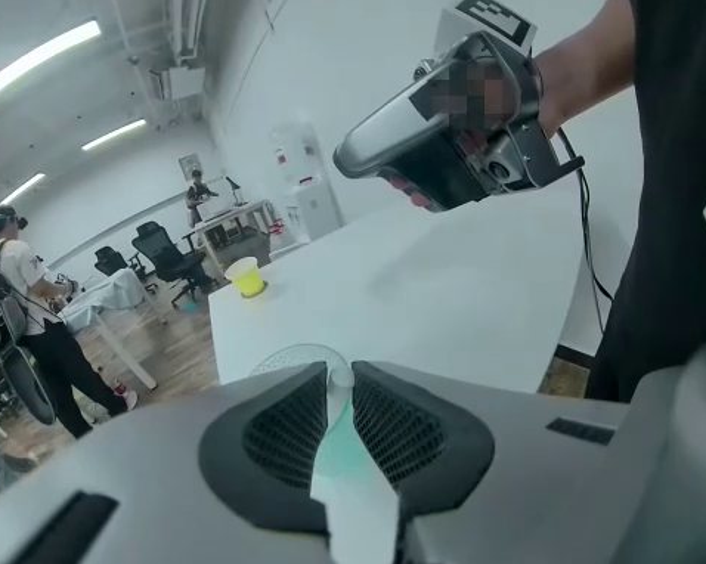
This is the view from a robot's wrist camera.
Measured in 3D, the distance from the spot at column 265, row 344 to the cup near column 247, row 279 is 0.17 m.
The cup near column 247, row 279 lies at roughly 0.43 m from the camera.
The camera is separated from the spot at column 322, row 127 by 1.25 m.
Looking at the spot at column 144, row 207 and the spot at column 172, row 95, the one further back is the spot at column 144, row 207.
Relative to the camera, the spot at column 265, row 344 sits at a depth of 0.32 m.
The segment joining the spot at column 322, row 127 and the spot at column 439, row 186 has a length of 1.46 m.
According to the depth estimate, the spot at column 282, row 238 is 1.99 m from the camera.
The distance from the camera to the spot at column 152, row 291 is 3.02 m.
